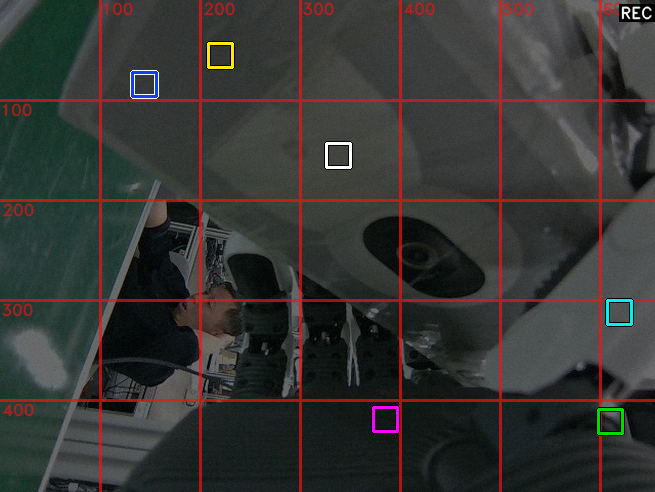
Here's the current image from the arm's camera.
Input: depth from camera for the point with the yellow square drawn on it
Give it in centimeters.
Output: 9.4 centimetres
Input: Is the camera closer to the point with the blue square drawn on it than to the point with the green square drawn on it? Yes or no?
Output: no
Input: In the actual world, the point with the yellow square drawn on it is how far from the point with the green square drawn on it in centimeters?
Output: 9.5 centimetres
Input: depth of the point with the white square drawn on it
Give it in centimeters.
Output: 10.9 centimetres
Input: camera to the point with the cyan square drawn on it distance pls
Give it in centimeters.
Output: 7.6 centimetres
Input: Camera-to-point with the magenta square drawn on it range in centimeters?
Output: 10.7 centimetres
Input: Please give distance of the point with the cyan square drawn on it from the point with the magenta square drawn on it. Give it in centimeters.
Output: 5.4 centimetres
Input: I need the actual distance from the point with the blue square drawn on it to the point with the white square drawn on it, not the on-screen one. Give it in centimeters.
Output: 4.4 centimetres
